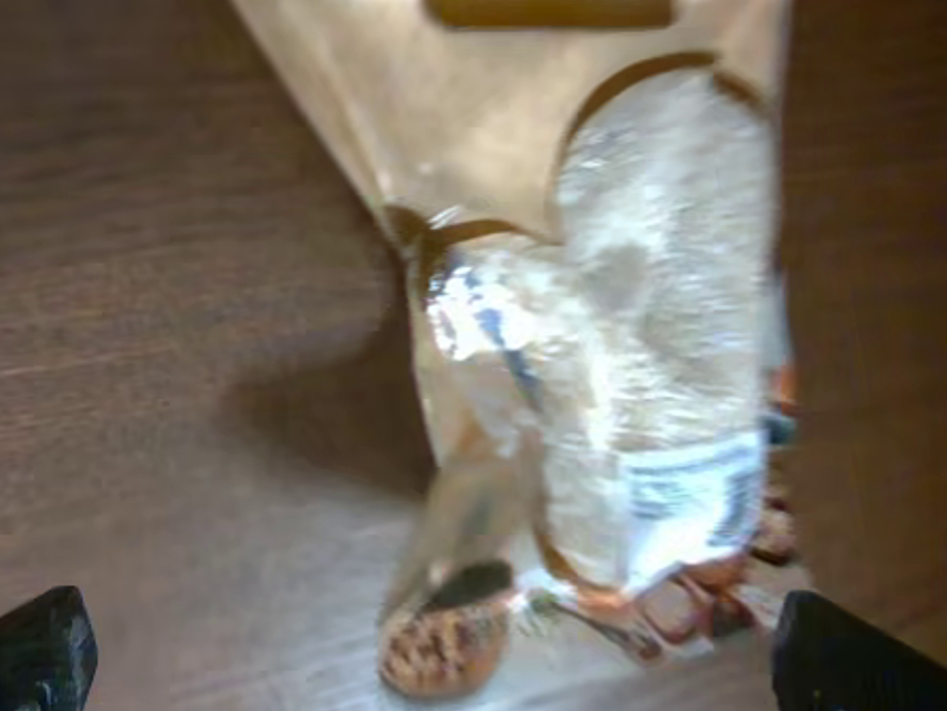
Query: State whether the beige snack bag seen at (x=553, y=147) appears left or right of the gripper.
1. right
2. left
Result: 1.
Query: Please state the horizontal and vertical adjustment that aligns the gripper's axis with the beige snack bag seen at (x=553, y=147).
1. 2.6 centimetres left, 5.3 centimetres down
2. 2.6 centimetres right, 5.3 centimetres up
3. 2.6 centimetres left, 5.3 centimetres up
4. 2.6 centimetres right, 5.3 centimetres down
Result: 2.
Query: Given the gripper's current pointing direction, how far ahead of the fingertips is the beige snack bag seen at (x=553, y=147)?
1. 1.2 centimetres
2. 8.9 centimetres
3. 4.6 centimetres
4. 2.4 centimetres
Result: 2.
